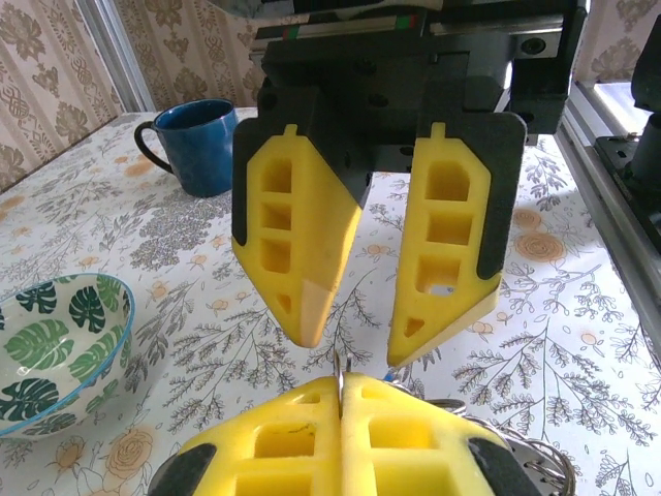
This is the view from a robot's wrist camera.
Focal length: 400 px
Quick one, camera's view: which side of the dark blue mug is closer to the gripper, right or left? right
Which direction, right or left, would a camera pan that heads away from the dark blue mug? right
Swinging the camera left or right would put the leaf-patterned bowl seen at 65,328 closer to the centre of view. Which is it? left
